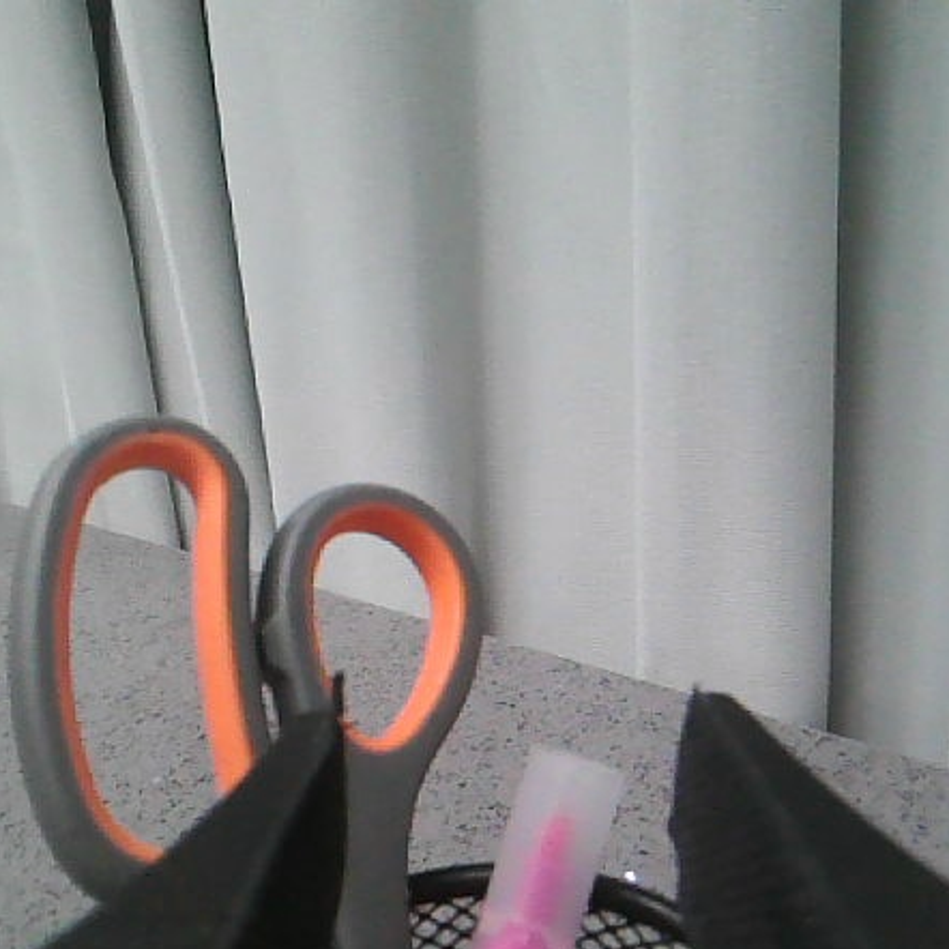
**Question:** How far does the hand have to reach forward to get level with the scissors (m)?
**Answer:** 0.045

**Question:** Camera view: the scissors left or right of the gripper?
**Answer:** left

